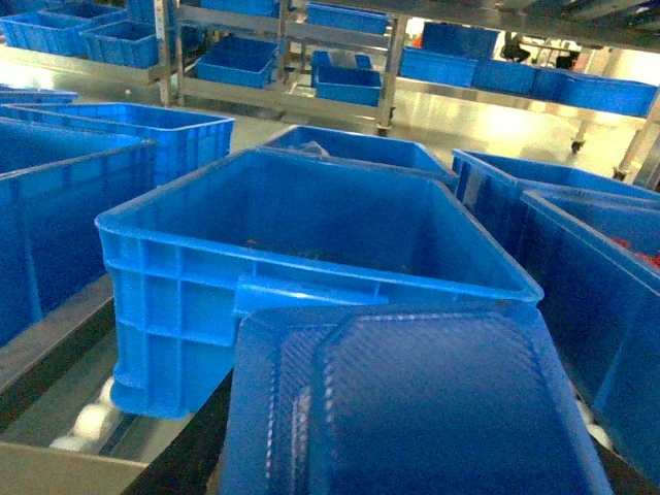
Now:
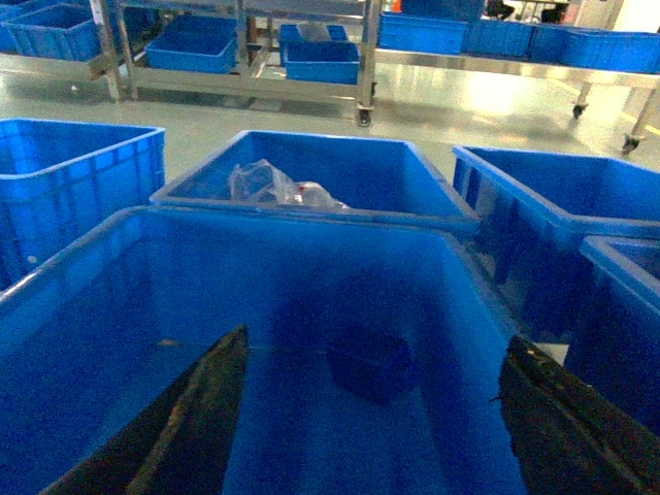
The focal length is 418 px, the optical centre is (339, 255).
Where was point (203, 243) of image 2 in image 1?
[285, 175]
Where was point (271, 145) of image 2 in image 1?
[313, 137]
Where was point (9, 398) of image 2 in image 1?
[207, 216]
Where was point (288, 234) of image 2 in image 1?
[338, 173]
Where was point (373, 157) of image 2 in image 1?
[391, 152]
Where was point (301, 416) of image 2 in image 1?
hidden
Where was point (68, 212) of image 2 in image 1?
[183, 160]
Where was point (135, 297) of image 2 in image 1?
[242, 202]
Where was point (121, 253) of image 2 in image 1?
[241, 170]
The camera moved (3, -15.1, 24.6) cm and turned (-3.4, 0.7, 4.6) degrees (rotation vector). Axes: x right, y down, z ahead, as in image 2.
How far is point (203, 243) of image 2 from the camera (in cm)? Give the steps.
In image 1: (285, 175)
Lens distortion: small
Without the rotation = (285, 175) rotated by (3.4, -0.7, -4.6) degrees = (272, 154)
Shift in y = 154 - 243 = -89 px
Pixels from centre = 154 - 255 = -101 px
Depth = (focal length · move down - pixels from centre · move ahead) / shift = (418 · (-15.1) - (-101) · 24.6) / (-89) = (-6311.8 - (-2484.6)) / (-89) = -3827.2 / (-89) = 43.0 cm
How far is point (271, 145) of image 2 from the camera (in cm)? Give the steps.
In image 1: (313, 137)
Lens distortion: small
Without the rotation = (313, 137) rotated by (3.4, -0.7, -4.6) degrees = (297, 112)
Shift in y = 112 - 145 = -33 px
Pixels from centre = 112 - 255 = -143 px
Depth = (focal length · move down - pixels from centre · move ahead) / shift = (418 · (-15.1) - (-143) · 24.6) / (-33) = (-6311.8 - (-3517.8)) / (-33) = -2794 / (-33) = 84.7 cm
